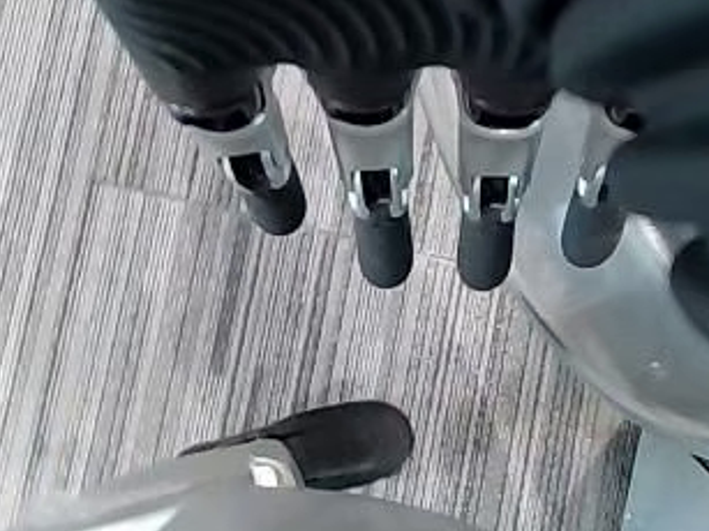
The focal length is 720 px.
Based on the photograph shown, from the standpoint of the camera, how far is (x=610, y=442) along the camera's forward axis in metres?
0.56

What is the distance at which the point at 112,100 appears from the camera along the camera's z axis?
0.60 meters

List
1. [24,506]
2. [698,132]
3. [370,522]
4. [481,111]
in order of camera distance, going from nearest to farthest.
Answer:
[698,132] < [481,111] < [370,522] < [24,506]

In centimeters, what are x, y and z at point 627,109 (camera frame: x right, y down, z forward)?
(3.0, -1.7, 7.9)

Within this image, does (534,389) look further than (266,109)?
Yes

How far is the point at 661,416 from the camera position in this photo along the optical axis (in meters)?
0.23

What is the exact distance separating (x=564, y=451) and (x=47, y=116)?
1.554 feet

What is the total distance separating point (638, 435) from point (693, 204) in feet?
1.82

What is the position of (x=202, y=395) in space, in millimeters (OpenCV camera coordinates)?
(-115, 101, 564)

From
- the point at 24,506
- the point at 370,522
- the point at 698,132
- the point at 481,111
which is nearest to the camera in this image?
the point at 698,132

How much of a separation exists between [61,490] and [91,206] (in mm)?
213

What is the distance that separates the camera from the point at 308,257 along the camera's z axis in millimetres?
585

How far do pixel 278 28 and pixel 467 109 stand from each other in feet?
0.13

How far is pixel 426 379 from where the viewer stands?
0.57 m

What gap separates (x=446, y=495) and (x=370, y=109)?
47.9 cm

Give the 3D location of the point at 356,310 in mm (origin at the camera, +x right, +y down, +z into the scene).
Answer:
(2, 36, 579)

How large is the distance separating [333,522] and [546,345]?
41.6cm

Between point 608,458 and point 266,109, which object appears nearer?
point 266,109

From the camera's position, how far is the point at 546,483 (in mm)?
556

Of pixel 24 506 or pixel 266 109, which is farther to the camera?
pixel 24 506

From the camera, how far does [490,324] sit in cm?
58.0

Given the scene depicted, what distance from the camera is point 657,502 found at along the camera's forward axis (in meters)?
0.51

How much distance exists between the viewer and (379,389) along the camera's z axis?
0.57 metres
